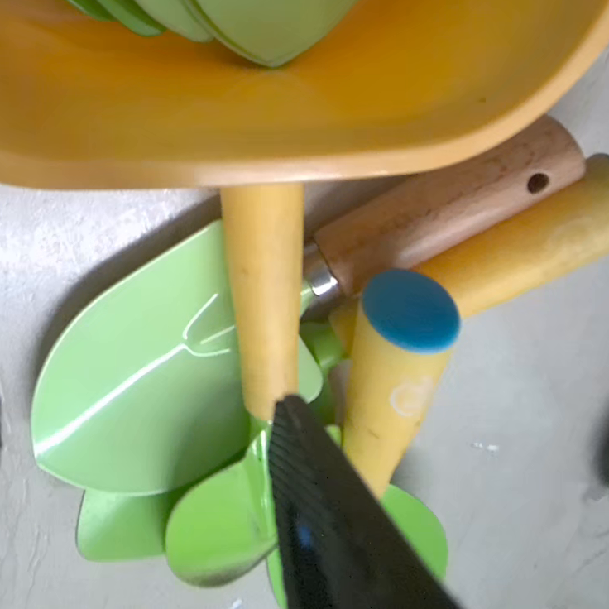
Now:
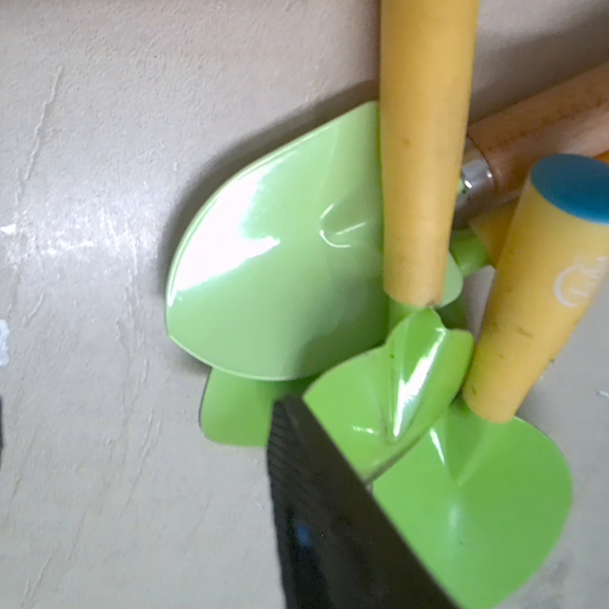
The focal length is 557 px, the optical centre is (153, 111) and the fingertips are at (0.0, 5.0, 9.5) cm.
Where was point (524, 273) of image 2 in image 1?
[366, 384]
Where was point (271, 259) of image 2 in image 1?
[134, 379]
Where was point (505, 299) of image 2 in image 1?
[355, 403]
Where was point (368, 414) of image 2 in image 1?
[243, 517]
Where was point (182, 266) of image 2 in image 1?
[43, 398]
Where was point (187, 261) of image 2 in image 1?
[47, 392]
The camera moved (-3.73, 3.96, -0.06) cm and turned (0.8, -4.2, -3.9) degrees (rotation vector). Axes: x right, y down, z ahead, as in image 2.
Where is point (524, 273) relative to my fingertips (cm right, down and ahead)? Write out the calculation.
In image 1: (366, 384)
Lens distortion: small
Corrected for the turn = (366, 384) rotated by (-0.8, 4.2, 3.9) degrees = (396, 418)
Parallax in y = 418 - 273 = 145 px
Pixels from centre = 418 - 111 = 307 px
Depth = (focal length × move down - pixels from centre × move ahead) / parallax = (557 × 3.96 - 307 × (-0.06)) / 145 = (2205.72 - (-18.42)) / 145 = 2224.14 / 145 = 15.3 cm
Right of the camera ≈ 10.2 cm
Down from the camera ≈ 4.2 cm
Offset = (right, down, depth) - fingertips = (10.2, 4.2, 15.3) - (0.0, 5.0, 9.5) = (10.2, -0.8, 5.8) cm
Between the fingers? no
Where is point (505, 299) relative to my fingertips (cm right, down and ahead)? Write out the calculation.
In image 1: (355, 403)
Lens distortion: small
Corrected for the turn = (355, 403) rotated by (-0.8, 4.2, 3.9) degrees = (383, 437)
Parallax in y = 437 - 299 = 138 px
Pixels from centre = 437 - 111 = 326 px
Depth = (focal length × move down - pixels from centre × move ahead) / parallax = (557 × 3.96 - 326 × (-0.06)) / 138 = (2205.72 - (-19.56)) / 138 = 2225.28 / 138 = 16.1 cm
Right of the camera ≈ 10.2 cm
Down from the camera ≈ 5.1 cm
Offset = (right, down, depth) - fingertips = (10.2, 5.1, 16.1) - (0.0, 5.0, 9.5) = (10.2, 0.1, 6.6) cm
Between the fingers? no
